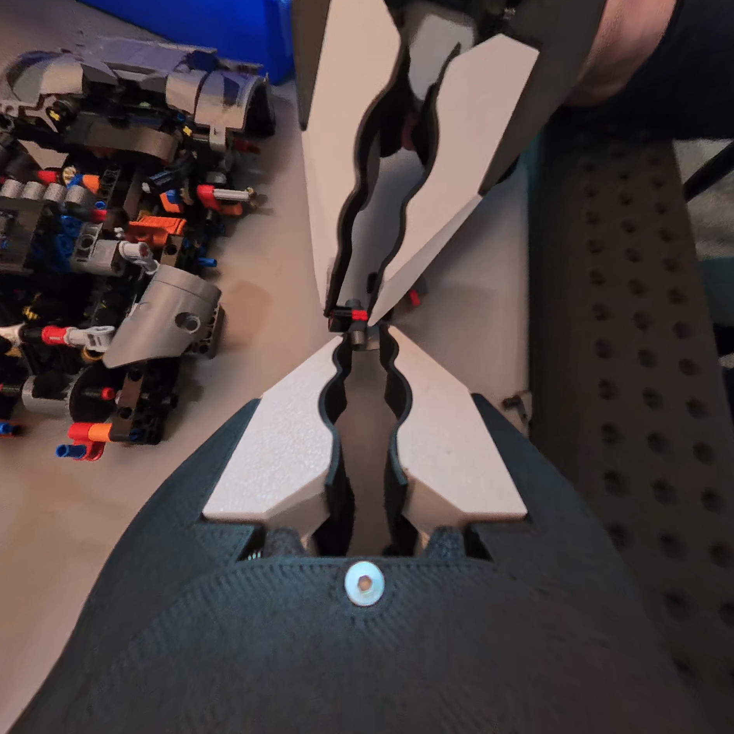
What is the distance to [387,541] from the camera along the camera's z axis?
14.7 centimetres

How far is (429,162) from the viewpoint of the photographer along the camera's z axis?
0.108 m

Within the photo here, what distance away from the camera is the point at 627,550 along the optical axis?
133mm

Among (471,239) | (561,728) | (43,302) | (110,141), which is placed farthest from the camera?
(471,239)

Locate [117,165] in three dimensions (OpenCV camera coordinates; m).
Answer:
(-0.126, -0.102, 0.159)

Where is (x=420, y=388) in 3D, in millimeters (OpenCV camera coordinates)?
(17, 6, 97)

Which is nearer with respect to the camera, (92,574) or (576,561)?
(576,561)

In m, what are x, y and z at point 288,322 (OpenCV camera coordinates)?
(-0.044, -0.025, 0.177)

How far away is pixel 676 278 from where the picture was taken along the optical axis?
0.589 ft

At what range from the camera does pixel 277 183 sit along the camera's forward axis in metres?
0.205

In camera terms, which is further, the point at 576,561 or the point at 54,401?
the point at 54,401

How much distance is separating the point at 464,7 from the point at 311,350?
144mm

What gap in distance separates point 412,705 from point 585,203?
24.7 centimetres

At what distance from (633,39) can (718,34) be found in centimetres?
4.9

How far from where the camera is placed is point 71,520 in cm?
14.0

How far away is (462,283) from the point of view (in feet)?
0.632

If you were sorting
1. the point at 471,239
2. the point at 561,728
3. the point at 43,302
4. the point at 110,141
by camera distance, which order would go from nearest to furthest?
the point at 561,728 < the point at 43,302 < the point at 110,141 < the point at 471,239

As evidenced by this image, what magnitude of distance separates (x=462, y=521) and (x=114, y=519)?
0.159 metres

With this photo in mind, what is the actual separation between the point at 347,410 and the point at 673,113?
28.8cm

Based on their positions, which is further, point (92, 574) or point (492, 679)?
point (92, 574)

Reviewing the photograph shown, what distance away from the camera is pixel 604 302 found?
0.170m

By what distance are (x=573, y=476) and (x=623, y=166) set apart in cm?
20.6

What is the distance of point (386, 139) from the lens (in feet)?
0.457
